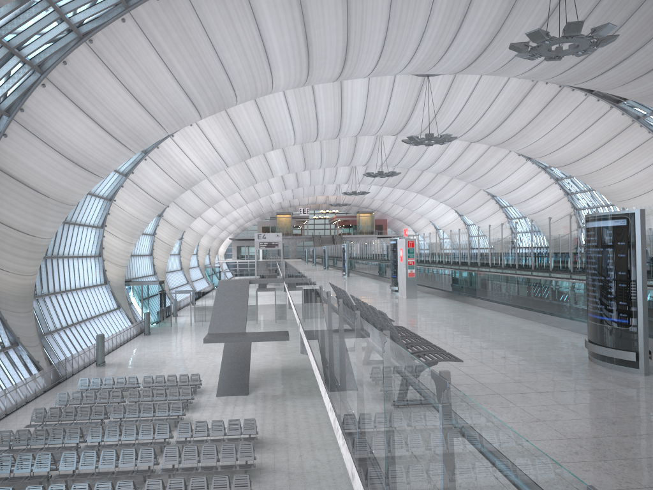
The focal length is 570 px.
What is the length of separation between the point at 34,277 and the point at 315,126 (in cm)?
2458

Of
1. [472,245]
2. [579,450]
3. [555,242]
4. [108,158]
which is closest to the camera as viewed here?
[579,450]

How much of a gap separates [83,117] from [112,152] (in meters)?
3.20

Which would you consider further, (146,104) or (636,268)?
(146,104)

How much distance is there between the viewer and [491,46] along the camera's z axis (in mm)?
29671

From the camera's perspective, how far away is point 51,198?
27630mm

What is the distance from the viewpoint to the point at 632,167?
157ft

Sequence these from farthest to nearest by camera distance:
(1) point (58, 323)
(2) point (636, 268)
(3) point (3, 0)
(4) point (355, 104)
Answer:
(4) point (355, 104) → (1) point (58, 323) → (3) point (3, 0) → (2) point (636, 268)

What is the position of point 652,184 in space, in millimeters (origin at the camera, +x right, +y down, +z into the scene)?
(27830, -5142, 48250)

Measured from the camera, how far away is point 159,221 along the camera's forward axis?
6176 cm

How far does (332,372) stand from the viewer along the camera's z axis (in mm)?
5349

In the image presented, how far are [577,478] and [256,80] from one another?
2968 centimetres

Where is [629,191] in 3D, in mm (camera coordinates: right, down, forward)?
(26770, -4711, 50031)

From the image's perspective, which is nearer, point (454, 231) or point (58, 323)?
point (454, 231)

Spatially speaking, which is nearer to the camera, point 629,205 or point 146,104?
point 146,104

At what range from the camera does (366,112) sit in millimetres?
45228

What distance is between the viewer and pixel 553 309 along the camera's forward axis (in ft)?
35.1

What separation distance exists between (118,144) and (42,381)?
1207 centimetres

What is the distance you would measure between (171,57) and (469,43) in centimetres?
1501

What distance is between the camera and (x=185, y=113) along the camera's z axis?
29203mm

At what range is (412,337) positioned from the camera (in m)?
6.49

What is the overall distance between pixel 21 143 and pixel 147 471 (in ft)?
53.3

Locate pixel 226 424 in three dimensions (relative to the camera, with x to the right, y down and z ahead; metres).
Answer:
(-3.79, 6.78, 21.35)
